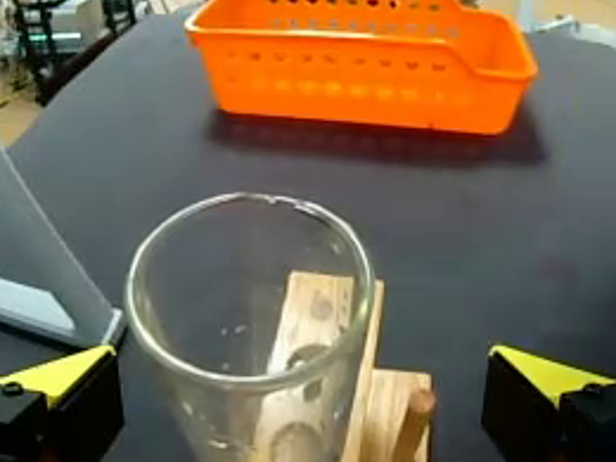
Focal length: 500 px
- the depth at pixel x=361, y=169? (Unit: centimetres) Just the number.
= 38.3
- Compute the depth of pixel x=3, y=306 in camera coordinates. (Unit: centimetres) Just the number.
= 27.4
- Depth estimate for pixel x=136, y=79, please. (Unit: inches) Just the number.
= 19.8
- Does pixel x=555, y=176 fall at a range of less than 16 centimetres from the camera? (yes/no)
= No.
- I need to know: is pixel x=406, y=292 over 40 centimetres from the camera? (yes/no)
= No.
